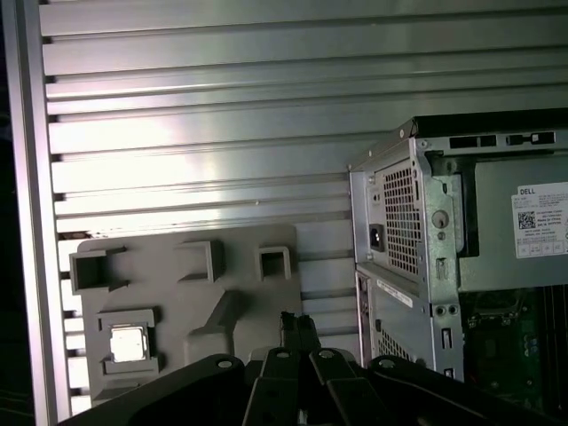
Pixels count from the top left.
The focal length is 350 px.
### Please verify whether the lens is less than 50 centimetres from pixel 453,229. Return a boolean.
true

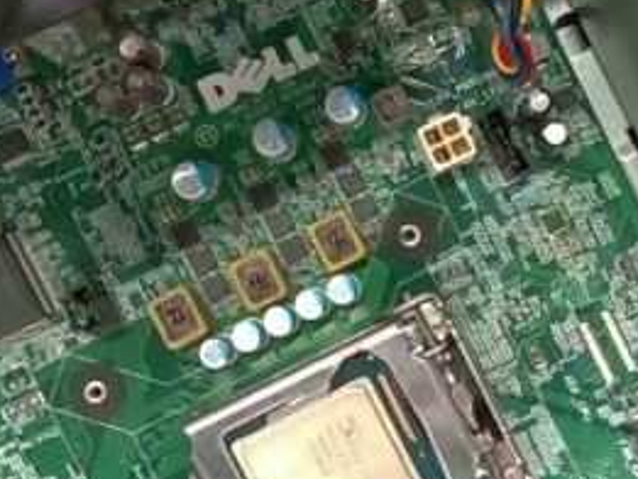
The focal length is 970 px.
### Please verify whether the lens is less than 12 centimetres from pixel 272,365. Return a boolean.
false

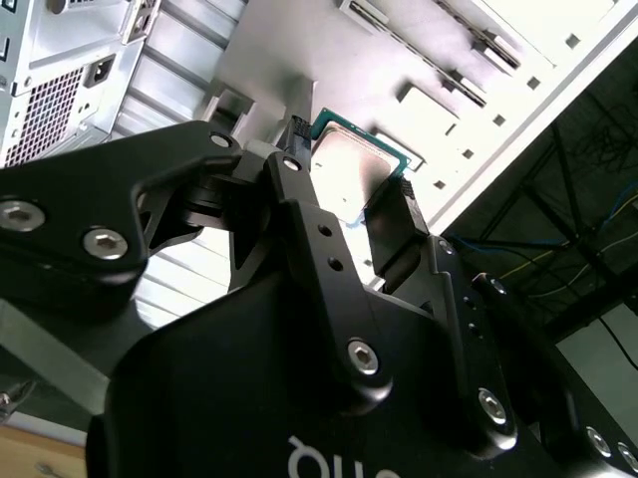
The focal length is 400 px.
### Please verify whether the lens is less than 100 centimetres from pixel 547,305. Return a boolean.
false

